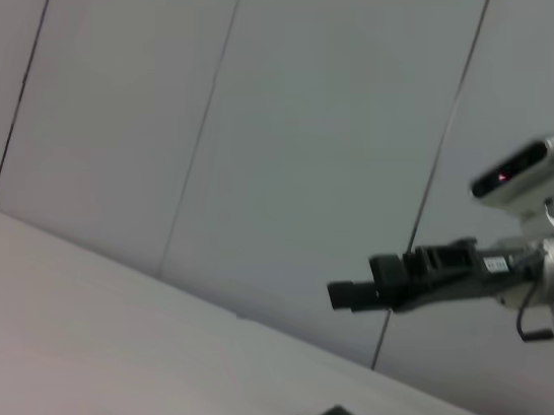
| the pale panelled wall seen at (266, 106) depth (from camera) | 97.2 centimetres. |
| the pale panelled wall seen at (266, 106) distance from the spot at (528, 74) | 38.0 centimetres. |
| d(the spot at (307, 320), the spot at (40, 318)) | 38.5 centimetres. |
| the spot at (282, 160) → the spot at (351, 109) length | 13.2 centimetres. |
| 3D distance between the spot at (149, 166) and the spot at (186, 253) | 16.4 centimetres. |
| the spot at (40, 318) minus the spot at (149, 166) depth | -36.3 centimetres. |
